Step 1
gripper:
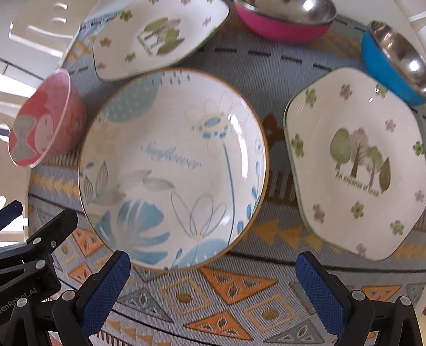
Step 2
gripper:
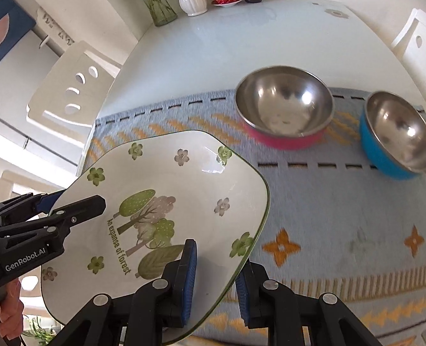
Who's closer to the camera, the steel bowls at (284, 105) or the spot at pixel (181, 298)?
Pretty sure it's the spot at pixel (181, 298).

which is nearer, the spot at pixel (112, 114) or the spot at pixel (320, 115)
That would be the spot at pixel (320, 115).

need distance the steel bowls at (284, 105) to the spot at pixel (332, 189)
My estimate is 0.119 m.

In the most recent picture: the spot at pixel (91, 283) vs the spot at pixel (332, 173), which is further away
the spot at pixel (332, 173)

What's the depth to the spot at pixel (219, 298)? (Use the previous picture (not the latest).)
0.170 m.

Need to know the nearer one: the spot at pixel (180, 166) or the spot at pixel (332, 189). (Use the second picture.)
Looks like the spot at pixel (180, 166).

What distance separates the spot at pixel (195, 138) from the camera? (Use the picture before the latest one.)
Somewhere near 0.188 m.

